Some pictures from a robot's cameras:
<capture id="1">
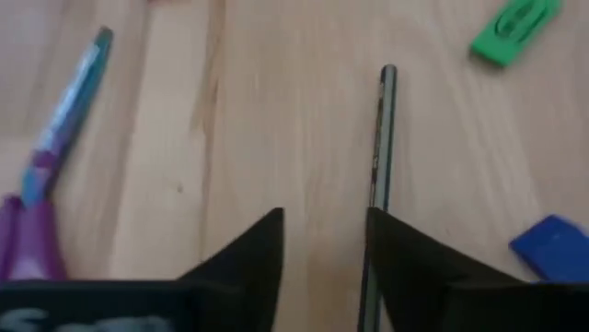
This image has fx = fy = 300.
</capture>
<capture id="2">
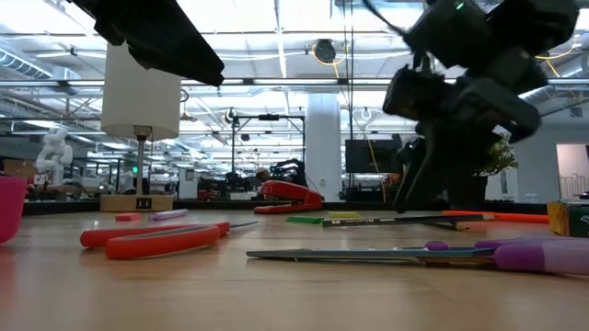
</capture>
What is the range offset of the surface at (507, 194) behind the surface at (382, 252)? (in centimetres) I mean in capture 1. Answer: 3 cm
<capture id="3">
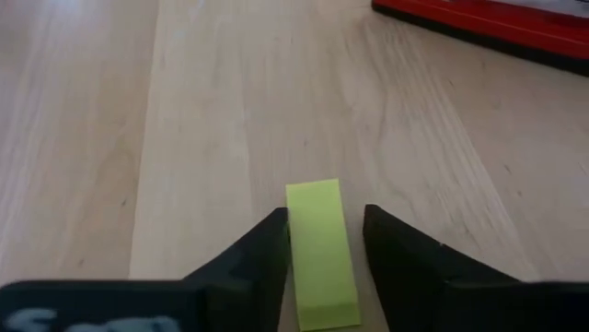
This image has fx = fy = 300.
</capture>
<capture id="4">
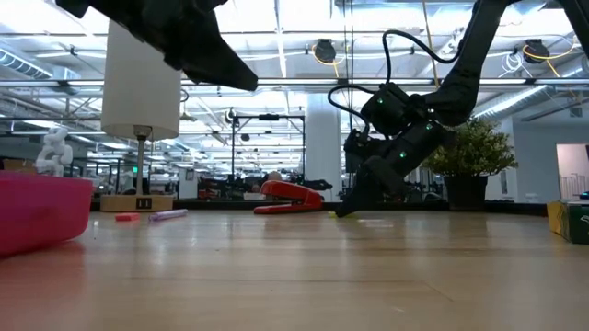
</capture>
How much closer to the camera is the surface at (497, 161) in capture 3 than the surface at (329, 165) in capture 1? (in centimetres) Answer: 3 cm
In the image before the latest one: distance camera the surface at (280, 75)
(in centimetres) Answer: 13 cm
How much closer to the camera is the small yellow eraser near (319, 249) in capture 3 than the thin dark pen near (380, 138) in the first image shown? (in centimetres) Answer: 5 cm
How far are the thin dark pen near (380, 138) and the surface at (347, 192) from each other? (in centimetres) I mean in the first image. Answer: 3 cm
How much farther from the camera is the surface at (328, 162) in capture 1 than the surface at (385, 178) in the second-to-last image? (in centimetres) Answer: 3 cm
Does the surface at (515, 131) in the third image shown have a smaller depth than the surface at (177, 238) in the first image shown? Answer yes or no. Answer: Yes
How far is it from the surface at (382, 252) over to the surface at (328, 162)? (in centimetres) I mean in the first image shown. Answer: 6 cm
